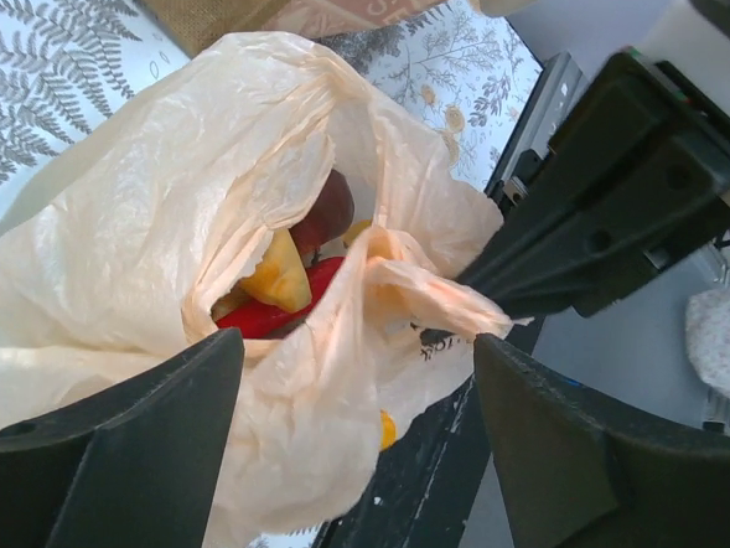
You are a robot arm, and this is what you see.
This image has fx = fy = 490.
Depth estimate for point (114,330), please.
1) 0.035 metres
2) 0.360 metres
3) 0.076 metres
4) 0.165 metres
4
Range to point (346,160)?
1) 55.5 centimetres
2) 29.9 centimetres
2
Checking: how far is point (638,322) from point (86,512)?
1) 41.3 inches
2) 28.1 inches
2
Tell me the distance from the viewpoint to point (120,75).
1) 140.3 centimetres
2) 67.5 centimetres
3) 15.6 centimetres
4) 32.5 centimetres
4
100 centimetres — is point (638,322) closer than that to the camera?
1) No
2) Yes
2
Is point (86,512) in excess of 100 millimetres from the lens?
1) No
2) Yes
1
